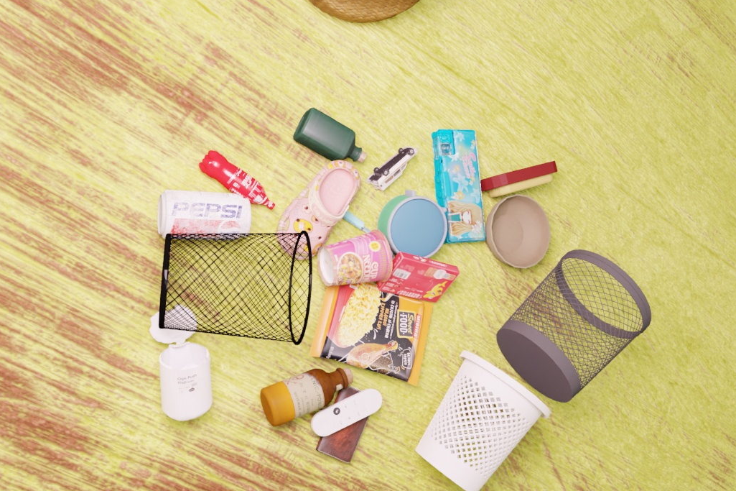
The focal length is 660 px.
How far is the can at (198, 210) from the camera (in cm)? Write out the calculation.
Endpoints: (157, 213), (251, 213)
Actual span ≈ 15.1 cm
Span in the image = 251 - 157 = 94 px
Depth = focal length × actual span / span in the image = 660 × 15.1 / 94 = 106.0 cm
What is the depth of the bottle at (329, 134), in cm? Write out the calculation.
Endpoints: (300, 119), (366, 156)
Actual span ≈ 13.6 cm
Span in the image = √((366 - 300)² + (156 - 119)²) = 76 px
Depth = focal length × actual span / span in the image = 660 × 13.6 / 76 = 118.1 cm
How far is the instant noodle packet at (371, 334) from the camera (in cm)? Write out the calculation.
Endpoints: (320, 313), (425, 344)
Actual span ≈ 20.2 cm
Span in the image = √((425 - 320)² + (344 - 313)²) = 109 px
Depth = focal length × actual span / span in the image = 660 × 20.2 / 109 = 122.3 cm
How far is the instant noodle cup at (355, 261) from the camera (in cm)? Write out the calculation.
Endpoints: (319, 275), (391, 252)
Actual span ≈ 13.4 cm
Span in the image = √((391 - 319)² + (275 - 252)²) = 76 px
Depth = focal length × actual span / span in the image = 660 × 13.4 / 76 = 116.4 cm
